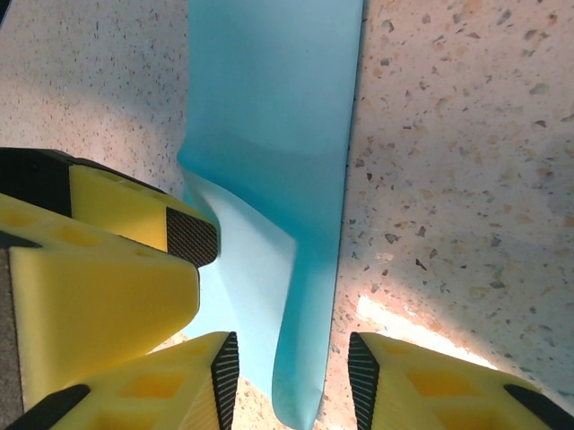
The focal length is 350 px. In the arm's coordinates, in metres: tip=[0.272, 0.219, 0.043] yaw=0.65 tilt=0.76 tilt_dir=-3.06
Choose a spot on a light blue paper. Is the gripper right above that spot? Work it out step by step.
Light blue paper: pixel (273, 64)
Where the gripper would land: (360, 310)
Offset right in the picture ≈ -0.037 m
Offset up in the picture ≈ 0.091 m
Picture right, in the arm's axes = (cos(yaw), sin(yaw)) = (cos(0.65), sin(0.65)) = (0.796, 0.605)
Picture up, in the arm's axes = (-sin(yaw), cos(yaw)) = (-0.605, 0.796)
Move = offset right * picture right + offset up * picture up = -0.037 * (0.796, 0.605) + 0.091 * (-0.605, 0.796) = (-0.085, 0.050) m
Target = tip + move = (0.272, 0.219) + (-0.085, 0.050) = (0.187, 0.269) m
Length of the move = sqrt((-0.085)^2 + 0.050^2) = 0.099 m
Lined up (within 0.02 m)? 0.099 >= 0.02, so no
